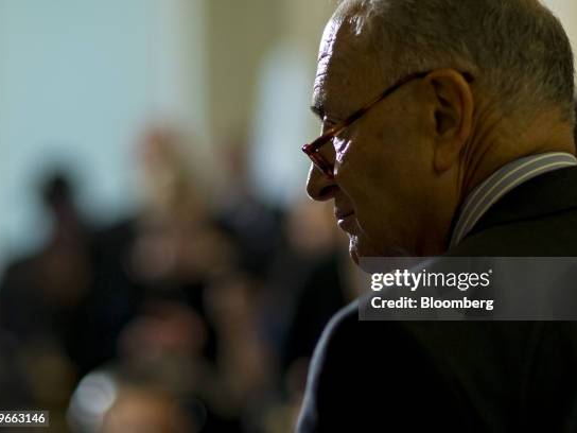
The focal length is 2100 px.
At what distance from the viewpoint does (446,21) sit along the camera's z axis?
2.99 m

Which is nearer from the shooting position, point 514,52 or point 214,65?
point 514,52

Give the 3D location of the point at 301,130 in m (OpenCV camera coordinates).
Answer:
(0.08, -0.52, 12.66)

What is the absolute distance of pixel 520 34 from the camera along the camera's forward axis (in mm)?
3018

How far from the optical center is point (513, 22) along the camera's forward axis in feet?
9.90

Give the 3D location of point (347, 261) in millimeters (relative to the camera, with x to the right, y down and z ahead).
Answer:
(218, 167, 7792)

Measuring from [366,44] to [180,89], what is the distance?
44.8ft

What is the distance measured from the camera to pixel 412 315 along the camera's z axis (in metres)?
2.63

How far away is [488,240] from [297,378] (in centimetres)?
494

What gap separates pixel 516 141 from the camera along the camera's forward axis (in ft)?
10.1

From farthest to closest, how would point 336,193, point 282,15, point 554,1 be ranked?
point 282,15, point 554,1, point 336,193

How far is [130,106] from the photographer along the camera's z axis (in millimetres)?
16748

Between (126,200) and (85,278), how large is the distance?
17.0 ft

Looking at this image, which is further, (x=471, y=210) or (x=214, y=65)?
(x=214, y=65)

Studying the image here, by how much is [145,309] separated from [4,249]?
585 cm

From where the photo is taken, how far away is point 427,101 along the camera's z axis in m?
3.05

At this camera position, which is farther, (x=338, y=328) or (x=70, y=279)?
(x=70, y=279)

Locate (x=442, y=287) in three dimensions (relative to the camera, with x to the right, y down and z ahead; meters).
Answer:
(0.20, 0.09, 2.72)

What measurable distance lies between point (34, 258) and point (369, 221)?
702 centimetres

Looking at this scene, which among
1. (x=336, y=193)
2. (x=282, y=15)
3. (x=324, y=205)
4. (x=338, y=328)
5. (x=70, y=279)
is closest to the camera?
(x=338, y=328)

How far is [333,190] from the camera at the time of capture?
341 centimetres

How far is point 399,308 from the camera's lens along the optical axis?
2.66 metres

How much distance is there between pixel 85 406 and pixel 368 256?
3.82 m
